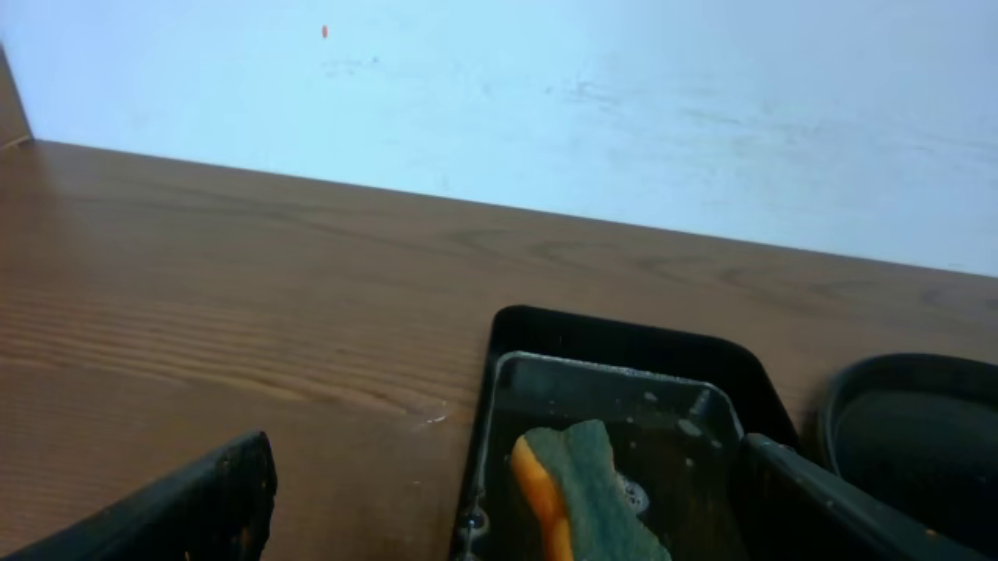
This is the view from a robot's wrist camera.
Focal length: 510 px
| planar TCP move to the sponge @ 585,491 | Right by 0.041 meters and down by 0.130 meters. |
| the sponge @ 585,491 forward offset from the fingertips along the gripper's axis | 0.107 meters. |
| the tray @ 626,337 along-axis distance ahead of gripper | 0.242 meters. |
| the tray @ 626,337 L/R of the jaws | Right. |
